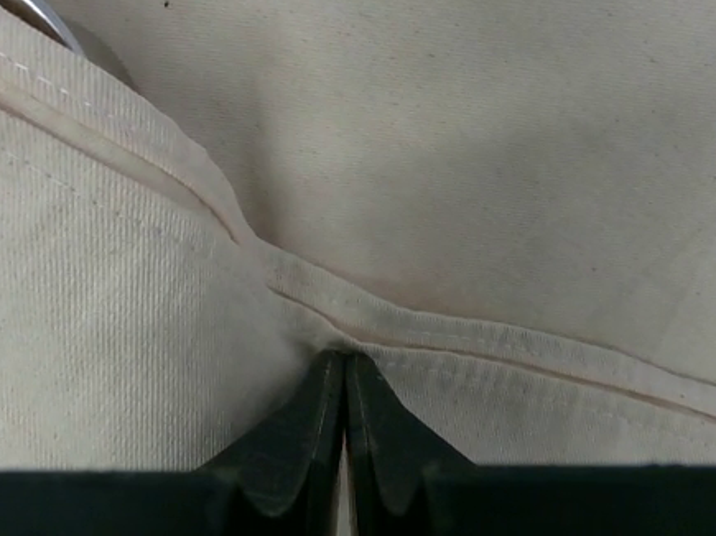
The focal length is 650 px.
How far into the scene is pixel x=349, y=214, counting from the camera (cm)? Close to 14.7 cm.
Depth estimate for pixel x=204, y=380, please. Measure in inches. Roughly 4.8 in from the viewpoint.
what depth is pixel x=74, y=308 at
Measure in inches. It's 4.7 in away.
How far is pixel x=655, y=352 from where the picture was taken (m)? About 0.156 m.
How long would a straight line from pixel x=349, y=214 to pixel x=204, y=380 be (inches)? Around 2.0 in.
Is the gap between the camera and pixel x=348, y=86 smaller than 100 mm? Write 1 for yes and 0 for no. 0
